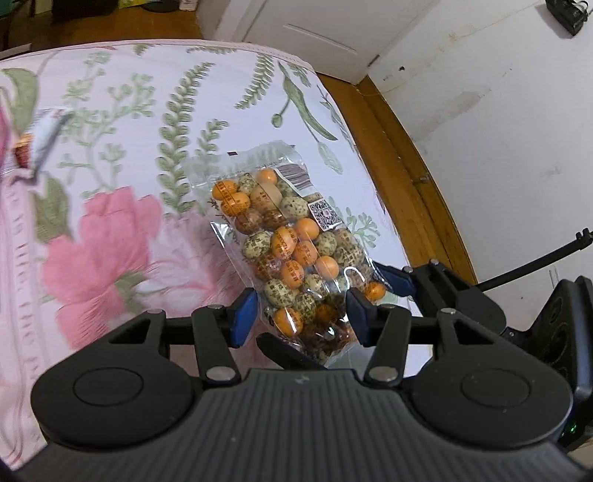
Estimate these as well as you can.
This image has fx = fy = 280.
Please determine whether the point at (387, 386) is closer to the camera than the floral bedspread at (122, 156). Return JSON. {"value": true}
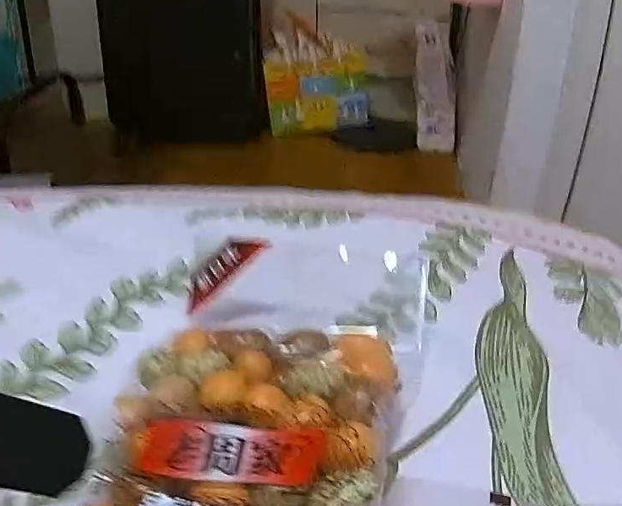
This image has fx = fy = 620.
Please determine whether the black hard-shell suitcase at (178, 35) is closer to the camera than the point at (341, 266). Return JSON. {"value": false}
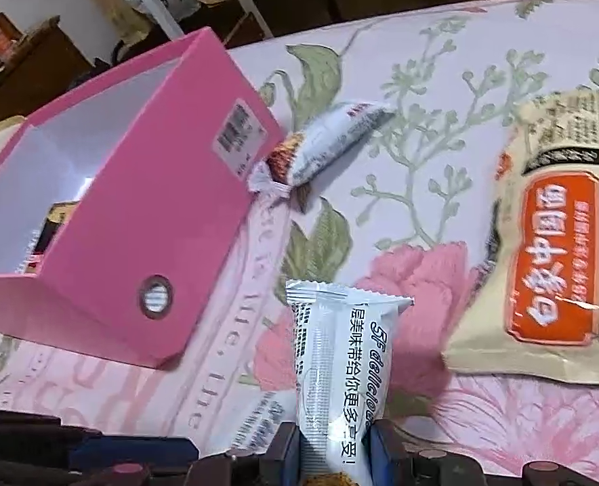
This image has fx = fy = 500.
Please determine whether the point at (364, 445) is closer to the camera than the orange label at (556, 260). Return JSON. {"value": true}
